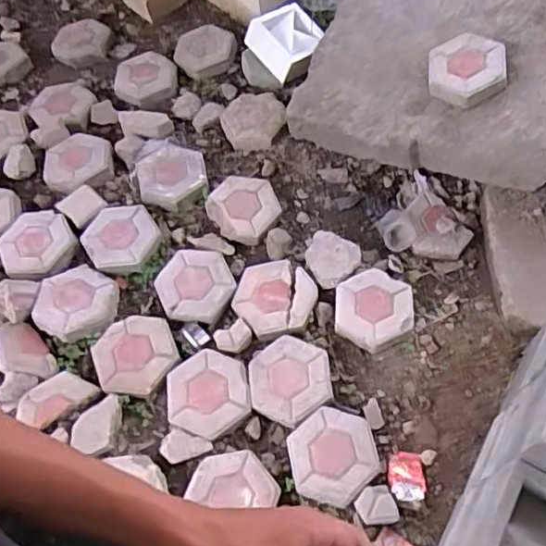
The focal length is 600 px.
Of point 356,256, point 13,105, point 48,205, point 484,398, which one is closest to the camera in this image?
point 484,398

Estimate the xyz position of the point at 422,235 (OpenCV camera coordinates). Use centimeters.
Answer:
(40.9, -10.3, 160.4)

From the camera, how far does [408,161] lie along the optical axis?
5.418 feet

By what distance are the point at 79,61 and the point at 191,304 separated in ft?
3.179

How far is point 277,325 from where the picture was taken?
59.74 inches

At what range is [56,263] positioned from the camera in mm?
1632

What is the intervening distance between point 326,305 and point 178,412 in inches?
17.54

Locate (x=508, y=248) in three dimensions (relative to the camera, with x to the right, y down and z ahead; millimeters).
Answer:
(611, -64, 1513)

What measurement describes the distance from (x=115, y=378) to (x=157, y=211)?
0.496m

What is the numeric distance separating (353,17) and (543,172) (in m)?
0.735

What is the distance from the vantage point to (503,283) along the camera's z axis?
57.37 inches

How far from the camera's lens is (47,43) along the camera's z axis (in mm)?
2025

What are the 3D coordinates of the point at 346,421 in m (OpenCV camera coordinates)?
(0.173, 0.344, 1.405)

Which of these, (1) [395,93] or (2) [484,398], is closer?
(2) [484,398]

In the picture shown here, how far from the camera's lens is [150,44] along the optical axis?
78.43 inches

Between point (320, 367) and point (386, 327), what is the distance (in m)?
0.195

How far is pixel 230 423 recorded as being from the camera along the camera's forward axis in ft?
4.686

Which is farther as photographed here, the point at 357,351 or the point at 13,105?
the point at 13,105

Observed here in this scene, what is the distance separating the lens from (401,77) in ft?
5.203

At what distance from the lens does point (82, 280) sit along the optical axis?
158.5 cm

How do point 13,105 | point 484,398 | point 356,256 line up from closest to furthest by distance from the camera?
point 484,398
point 356,256
point 13,105

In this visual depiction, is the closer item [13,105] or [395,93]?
[395,93]

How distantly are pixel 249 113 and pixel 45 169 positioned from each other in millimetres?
623
